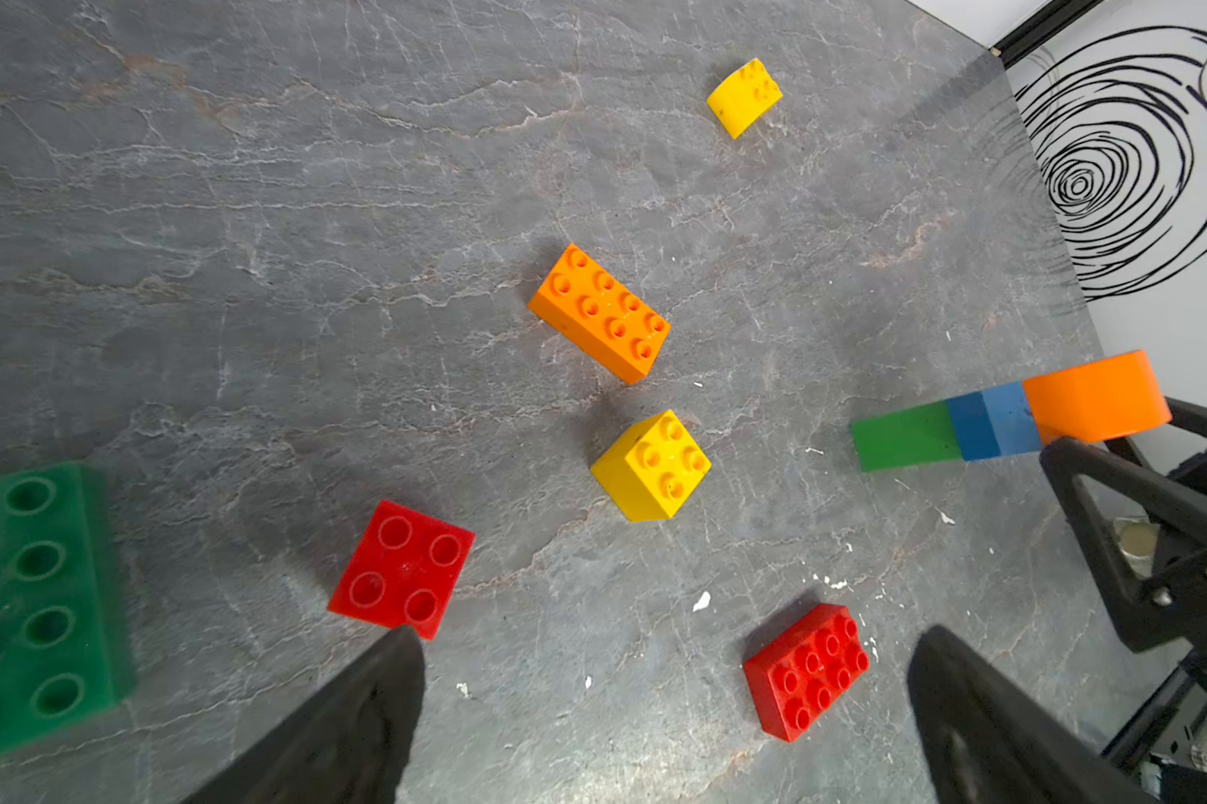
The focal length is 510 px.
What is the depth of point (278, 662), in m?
0.165
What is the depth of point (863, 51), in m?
0.497
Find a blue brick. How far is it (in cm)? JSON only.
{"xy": [999, 419], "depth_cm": 24.5}
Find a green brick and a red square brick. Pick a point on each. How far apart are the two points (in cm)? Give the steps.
Green brick: pixel (902, 437), depth ~ 30.2 cm
Red square brick: pixel (404, 570), depth ~ 15.6 cm
Offset in the image plane ~ 22.1 cm
Depth offset = 30.2 - 15.6 = 14.6 cm
Distance = sqrt(offset in the image plane**2 + depth offset**2) = sqrt(22.1**2 + 14.6**2) = 26.5 cm
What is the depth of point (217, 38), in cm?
20.4
